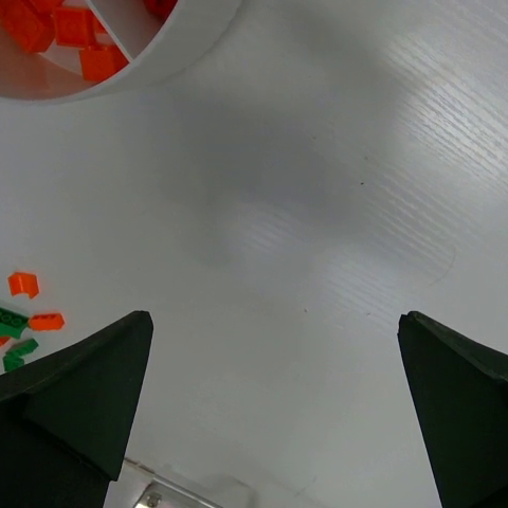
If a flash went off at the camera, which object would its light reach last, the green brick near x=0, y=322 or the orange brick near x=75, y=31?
the green brick
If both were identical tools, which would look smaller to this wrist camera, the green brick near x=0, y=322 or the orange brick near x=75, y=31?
the green brick
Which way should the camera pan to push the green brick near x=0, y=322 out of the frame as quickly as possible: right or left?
right
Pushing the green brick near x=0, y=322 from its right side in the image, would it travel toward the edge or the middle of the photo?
the edge
